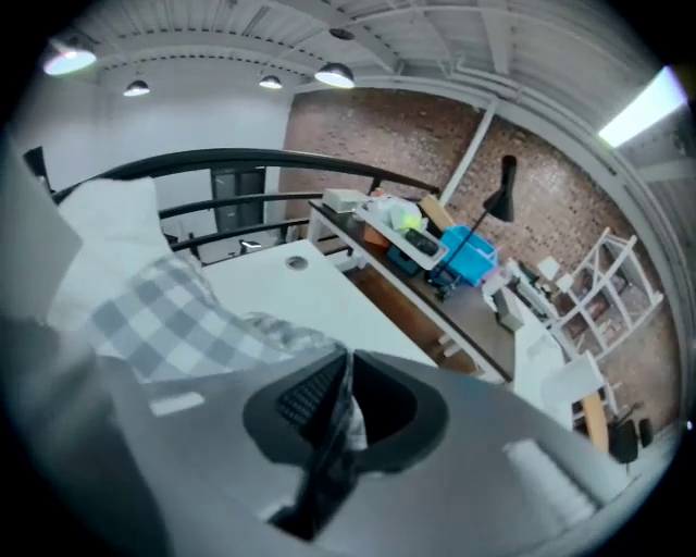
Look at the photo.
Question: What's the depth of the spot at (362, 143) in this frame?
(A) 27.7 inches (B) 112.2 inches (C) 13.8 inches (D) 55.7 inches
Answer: (B)

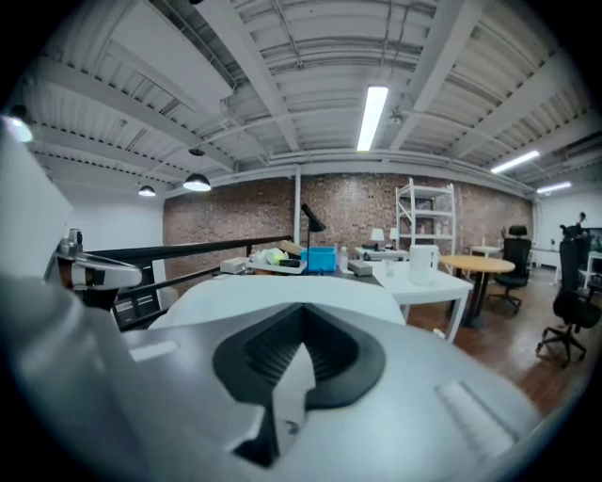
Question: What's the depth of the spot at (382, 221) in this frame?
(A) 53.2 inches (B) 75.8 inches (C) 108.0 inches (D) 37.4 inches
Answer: (C)

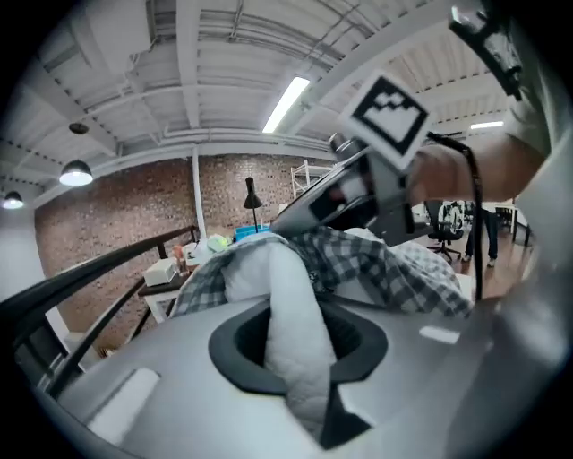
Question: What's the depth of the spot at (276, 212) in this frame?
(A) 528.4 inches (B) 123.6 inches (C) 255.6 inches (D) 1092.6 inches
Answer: (B)

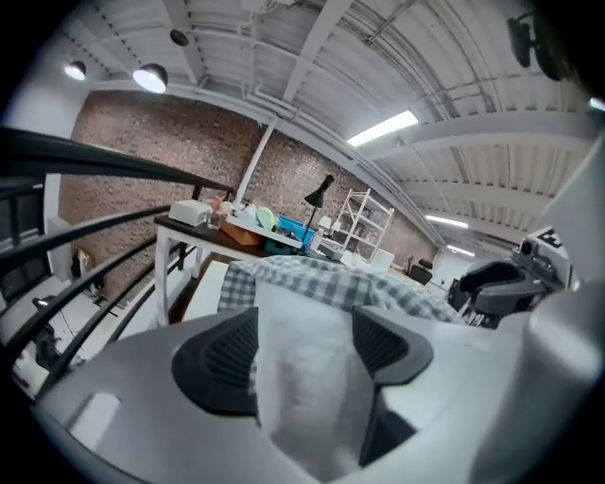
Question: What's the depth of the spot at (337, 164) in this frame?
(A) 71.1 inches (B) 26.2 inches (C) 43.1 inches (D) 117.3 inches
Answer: (D)

